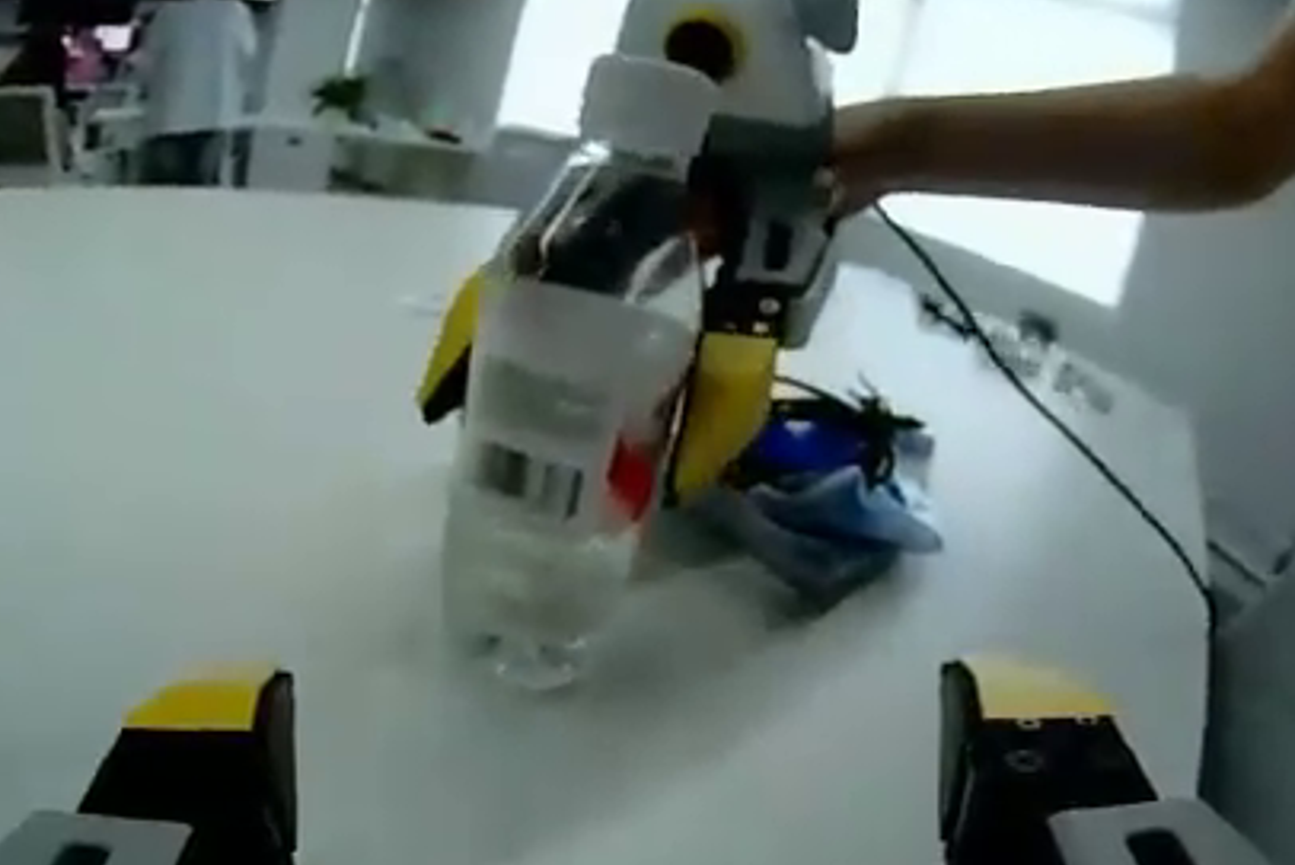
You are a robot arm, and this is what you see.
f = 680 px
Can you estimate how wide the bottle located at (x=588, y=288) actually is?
about 51 mm
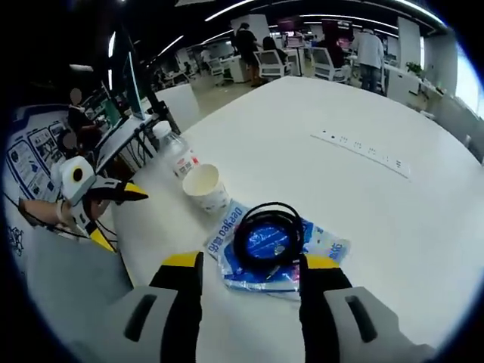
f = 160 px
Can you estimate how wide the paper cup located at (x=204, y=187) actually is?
about 55 mm
